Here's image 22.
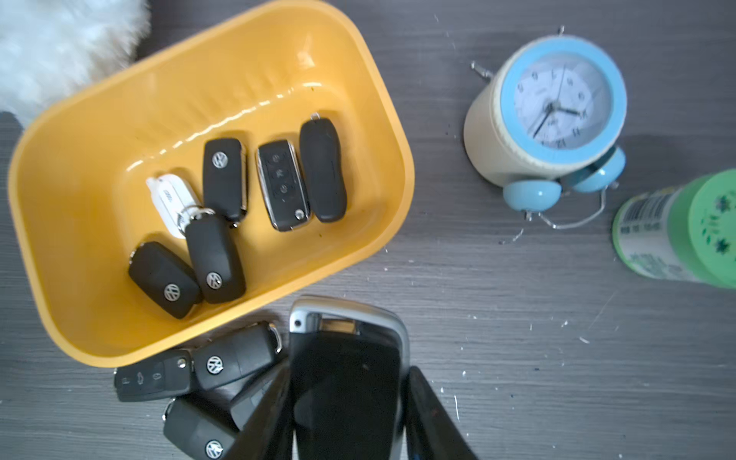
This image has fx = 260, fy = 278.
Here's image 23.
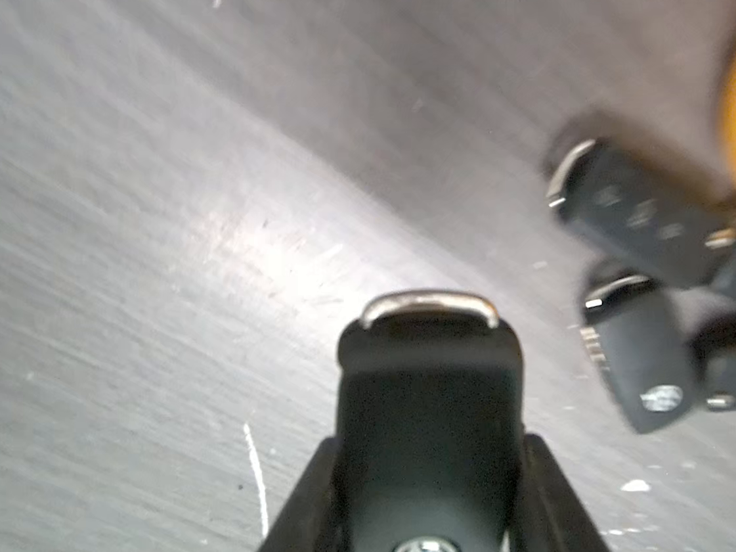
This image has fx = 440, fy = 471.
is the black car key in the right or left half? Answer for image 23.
right

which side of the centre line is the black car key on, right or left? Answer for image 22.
left

